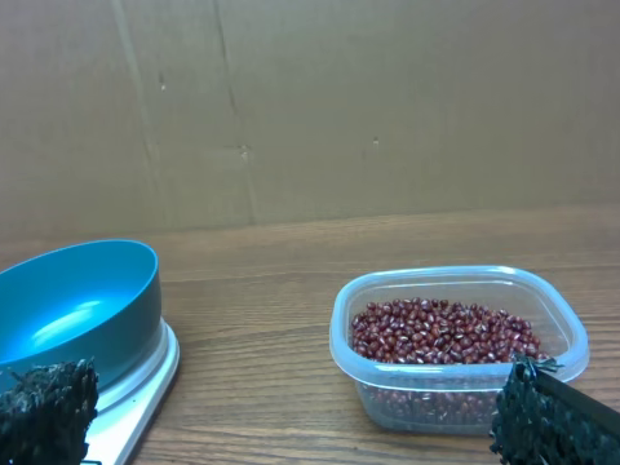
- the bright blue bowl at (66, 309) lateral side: Left.
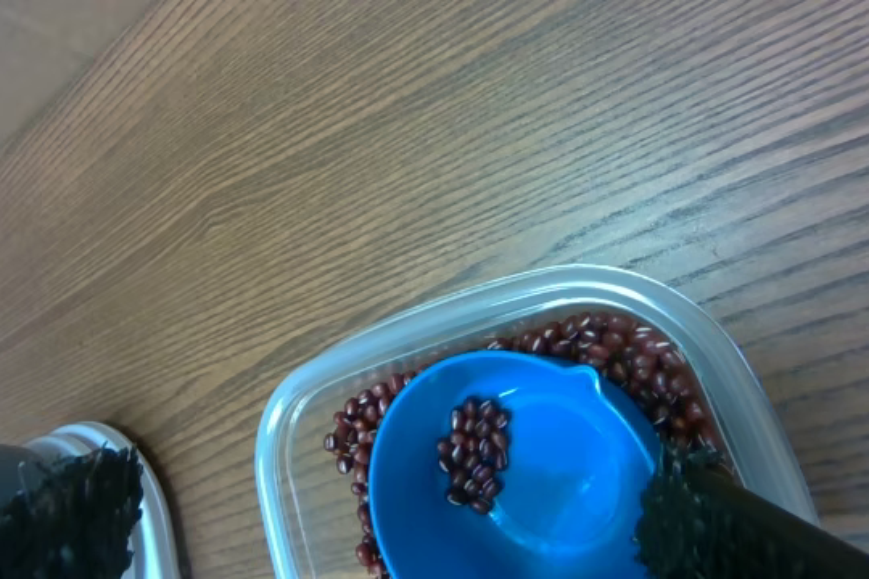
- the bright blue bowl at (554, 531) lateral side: Right.
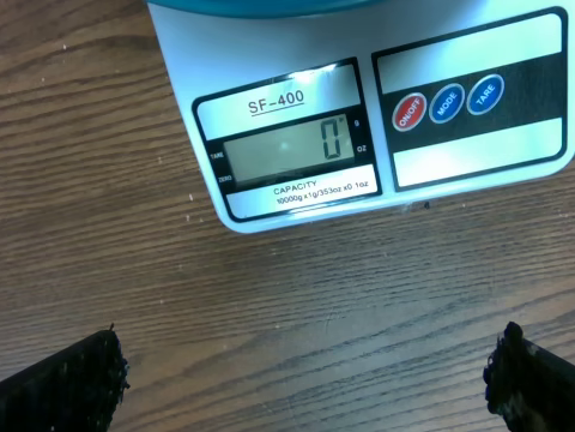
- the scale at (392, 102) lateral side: Right.
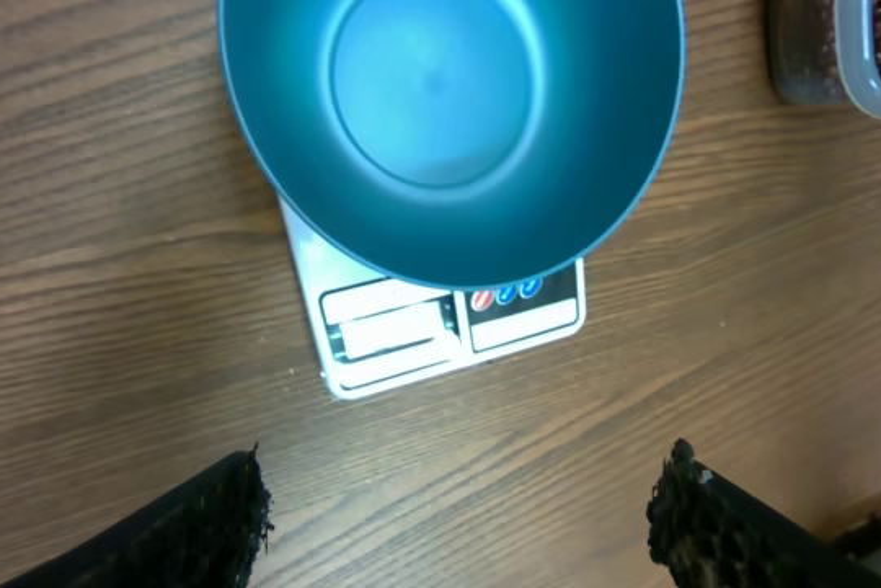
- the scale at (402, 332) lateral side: Left.
